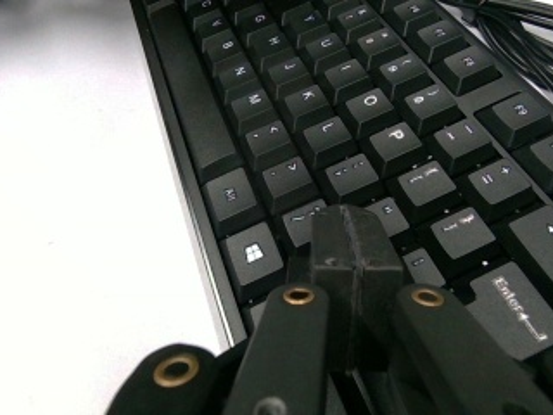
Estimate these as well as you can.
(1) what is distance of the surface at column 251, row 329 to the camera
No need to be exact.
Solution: About 4 in.
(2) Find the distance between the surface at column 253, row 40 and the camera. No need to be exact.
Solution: About 7 in.
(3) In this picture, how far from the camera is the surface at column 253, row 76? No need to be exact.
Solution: About 6 in.
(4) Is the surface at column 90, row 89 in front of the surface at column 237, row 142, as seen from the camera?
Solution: No.
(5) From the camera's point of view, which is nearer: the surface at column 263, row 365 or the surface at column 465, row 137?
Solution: The surface at column 263, row 365.
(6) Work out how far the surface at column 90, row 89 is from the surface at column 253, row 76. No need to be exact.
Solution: About 4 in.
